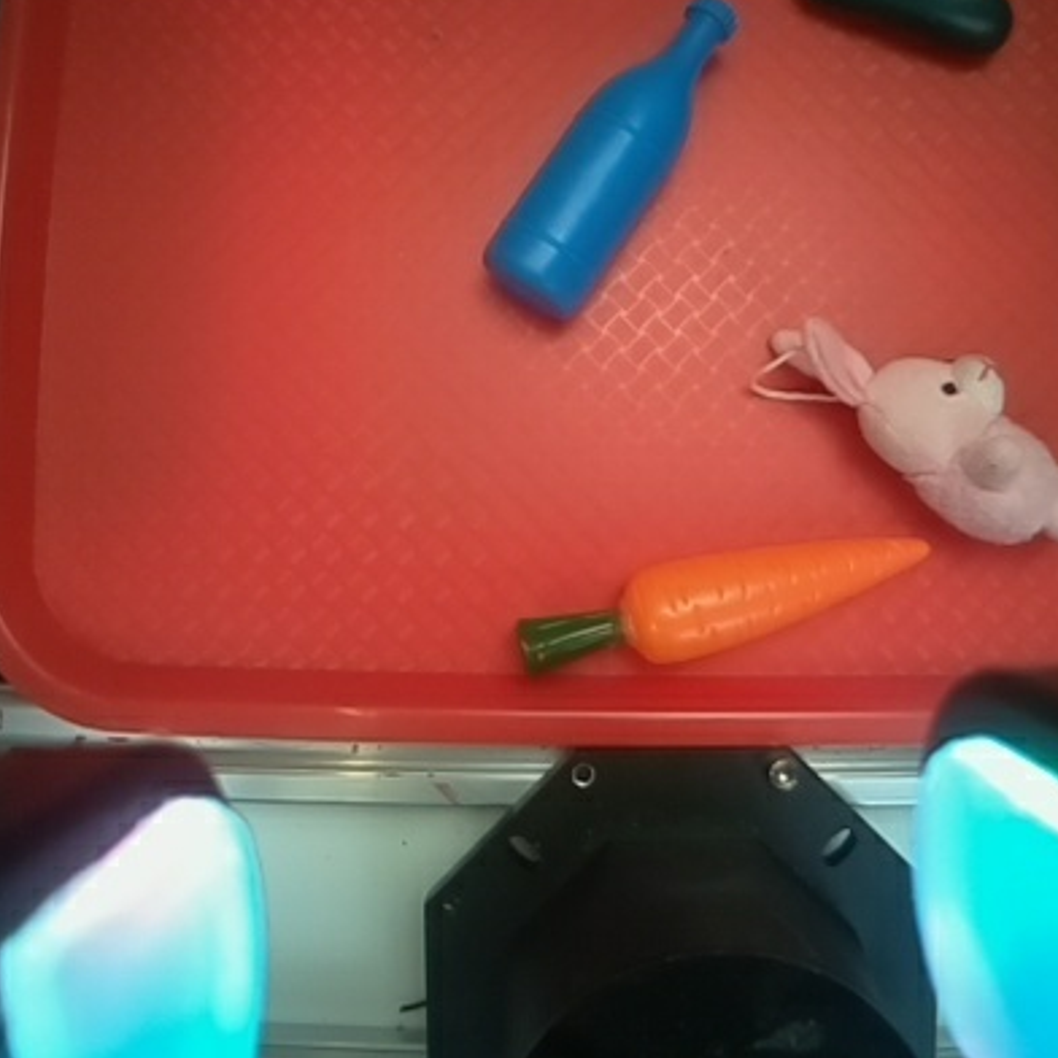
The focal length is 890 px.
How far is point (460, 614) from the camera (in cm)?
26.9
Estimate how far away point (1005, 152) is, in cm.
27.4
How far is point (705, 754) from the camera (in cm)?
25.3
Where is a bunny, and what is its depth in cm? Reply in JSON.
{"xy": [935, 422], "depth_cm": 23.9}
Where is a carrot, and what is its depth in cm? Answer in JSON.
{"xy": [711, 603], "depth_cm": 25.3}
